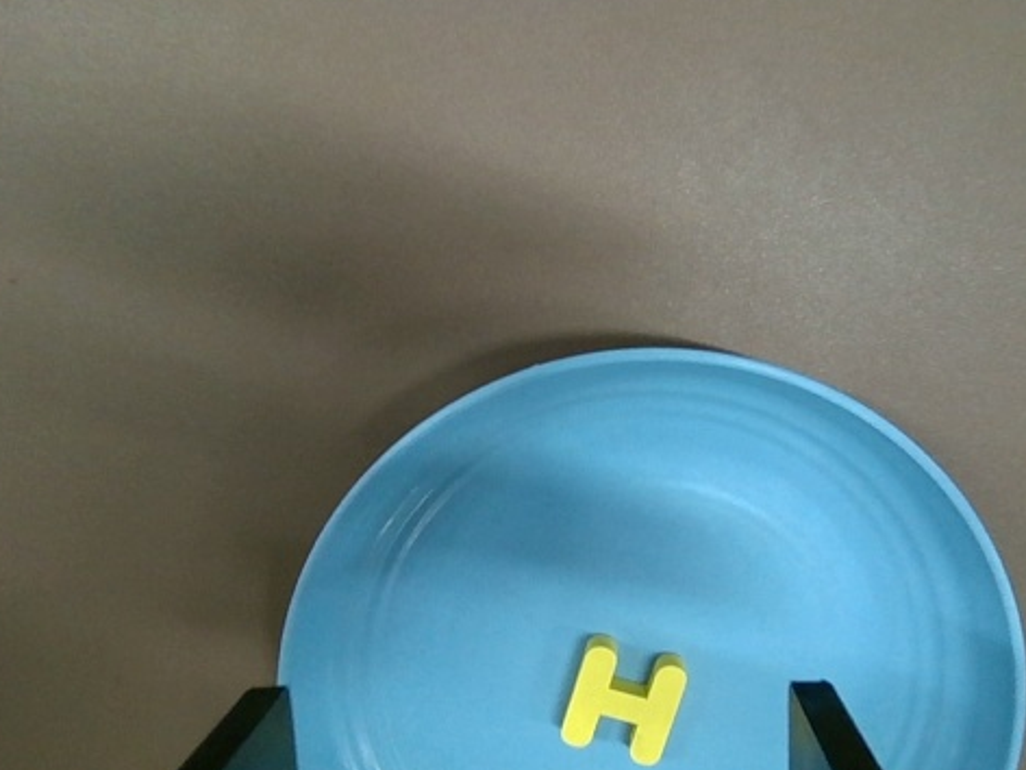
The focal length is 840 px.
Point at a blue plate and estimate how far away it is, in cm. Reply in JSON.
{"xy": [707, 510], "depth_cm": 23.1}
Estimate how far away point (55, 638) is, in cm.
24.3
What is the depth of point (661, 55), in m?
0.21
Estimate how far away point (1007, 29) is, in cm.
21.4
